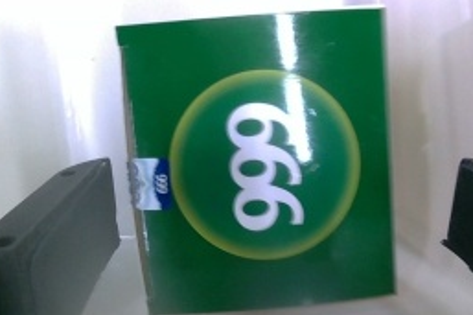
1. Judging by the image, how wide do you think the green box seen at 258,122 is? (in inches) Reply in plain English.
Around 2.9 in, I'd say.
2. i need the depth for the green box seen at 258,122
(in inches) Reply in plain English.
The camera is 4.4 in from the green box seen at 258,122.
